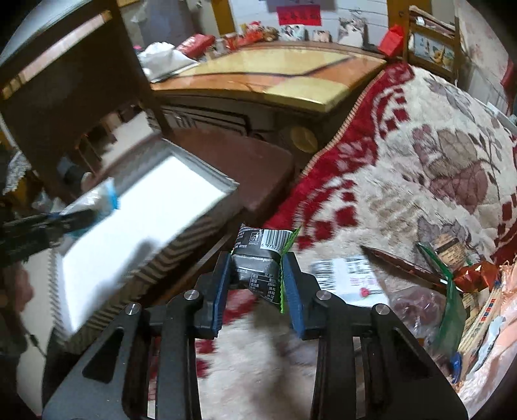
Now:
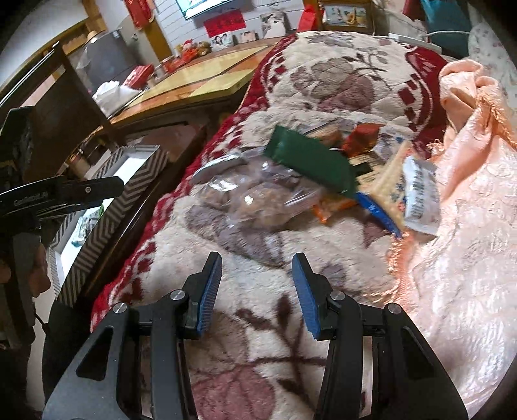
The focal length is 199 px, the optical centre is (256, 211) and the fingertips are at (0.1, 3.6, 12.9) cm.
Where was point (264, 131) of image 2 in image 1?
[384, 212]
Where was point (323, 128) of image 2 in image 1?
[453, 248]
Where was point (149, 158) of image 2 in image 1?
[218, 200]
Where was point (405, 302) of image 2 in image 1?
out of view
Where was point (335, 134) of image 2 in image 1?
[460, 263]
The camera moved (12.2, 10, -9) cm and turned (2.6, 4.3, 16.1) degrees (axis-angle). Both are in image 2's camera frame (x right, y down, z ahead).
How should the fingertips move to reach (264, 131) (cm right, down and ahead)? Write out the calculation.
In image 1: (384, 212)
Lens distortion: too large to triangulate
Depth ≈ 30.8 cm
Right of the camera ≈ 1.3 cm
Down from the camera ≈ -13.1 cm
From the fingertips = (right, down, depth) − fingertips = (1.3, -13.1, 30.8) − (0.1, 3.6, 12.9) = (1.2, -16.7, 17.9) cm
If I closed now, would that point be between the fingertips? no
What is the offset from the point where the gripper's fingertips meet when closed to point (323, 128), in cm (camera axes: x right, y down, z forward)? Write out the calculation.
In image 1: (453, 248)
Lens distortion: too large to triangulate
Depth ≈ 24.2 cm
Right of the camera ≈ 9.1 cm
Down from the camera ≈ -11.3 cm
From the fingertips = (right, down, depth) − fingertips = (9.1, -11.3, 24.2) − (0.1, 3.6, 12.9) = (9.0, -14.9, 11.3) cm
If I closed now, would that point be between the fingertips? no
